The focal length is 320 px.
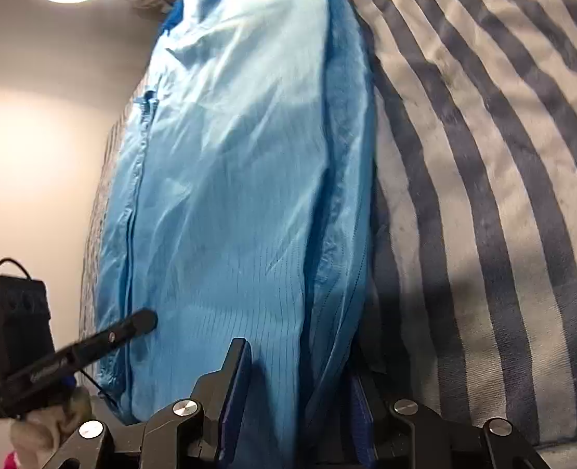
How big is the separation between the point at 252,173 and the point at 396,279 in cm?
9.6

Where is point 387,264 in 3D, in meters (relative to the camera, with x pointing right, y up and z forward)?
(0.036, -0.011, 0.117)

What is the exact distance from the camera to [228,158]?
19.6cm

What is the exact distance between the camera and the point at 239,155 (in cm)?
18.7

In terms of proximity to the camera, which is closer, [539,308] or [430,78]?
[539,308]

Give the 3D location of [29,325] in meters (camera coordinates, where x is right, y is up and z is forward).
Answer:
(-0.231, -0.073, 0.213)

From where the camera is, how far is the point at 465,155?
0.335 ft

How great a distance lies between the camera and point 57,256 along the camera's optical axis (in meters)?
0.656

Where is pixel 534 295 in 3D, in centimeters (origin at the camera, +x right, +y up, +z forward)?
(7.3, -1.6, 7.5)

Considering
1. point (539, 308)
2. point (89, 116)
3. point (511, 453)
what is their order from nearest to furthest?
point (511, 453) → point (539, 308) → point (89, 116)

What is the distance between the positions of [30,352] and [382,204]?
0.301 meters

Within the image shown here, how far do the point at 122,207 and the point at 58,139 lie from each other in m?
0.590

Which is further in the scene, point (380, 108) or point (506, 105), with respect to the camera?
point (380, 108)

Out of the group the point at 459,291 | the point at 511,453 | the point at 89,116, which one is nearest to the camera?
the point at 511,453

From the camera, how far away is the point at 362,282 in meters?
0.111

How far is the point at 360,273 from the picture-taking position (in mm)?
112

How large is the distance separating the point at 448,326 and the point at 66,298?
81.4 cm

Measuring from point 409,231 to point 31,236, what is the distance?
2.744ft

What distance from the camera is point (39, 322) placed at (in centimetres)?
22.5

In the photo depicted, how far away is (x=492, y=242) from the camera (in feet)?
0.287

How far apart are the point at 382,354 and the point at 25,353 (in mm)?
289

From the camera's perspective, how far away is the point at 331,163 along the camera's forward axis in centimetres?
13.3
